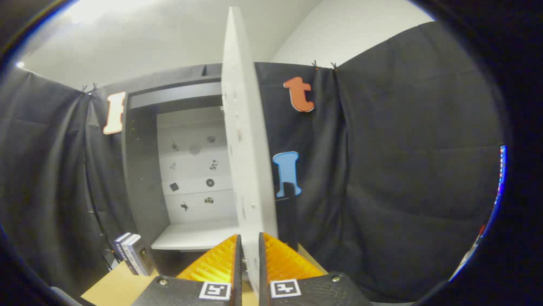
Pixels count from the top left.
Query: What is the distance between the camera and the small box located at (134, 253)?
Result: About 49.0 cm
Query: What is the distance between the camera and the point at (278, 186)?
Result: About 102.2 cm
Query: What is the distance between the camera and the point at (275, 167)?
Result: About 102.3 cm
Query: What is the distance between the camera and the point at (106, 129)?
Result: About 71.7 cm
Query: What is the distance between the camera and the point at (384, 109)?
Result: About 86.2 cm
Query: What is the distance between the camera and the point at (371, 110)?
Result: About 96.6 cm
